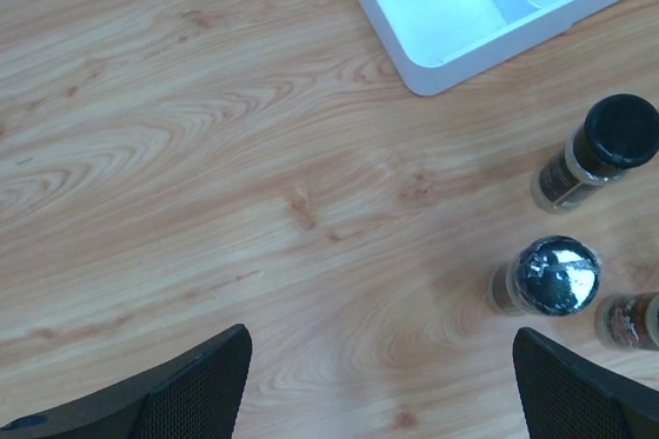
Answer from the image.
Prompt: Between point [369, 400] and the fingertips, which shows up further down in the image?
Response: point [369, 400]

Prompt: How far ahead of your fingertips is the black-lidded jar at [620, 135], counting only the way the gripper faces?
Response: around 0.128 meters

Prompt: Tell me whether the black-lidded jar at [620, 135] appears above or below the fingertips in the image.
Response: above

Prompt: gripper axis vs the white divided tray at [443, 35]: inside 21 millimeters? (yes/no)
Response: no

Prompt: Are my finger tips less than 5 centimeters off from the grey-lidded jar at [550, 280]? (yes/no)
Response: no

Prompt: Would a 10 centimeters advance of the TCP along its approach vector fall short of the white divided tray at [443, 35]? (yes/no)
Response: yes

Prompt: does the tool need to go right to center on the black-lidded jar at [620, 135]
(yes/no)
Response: yes

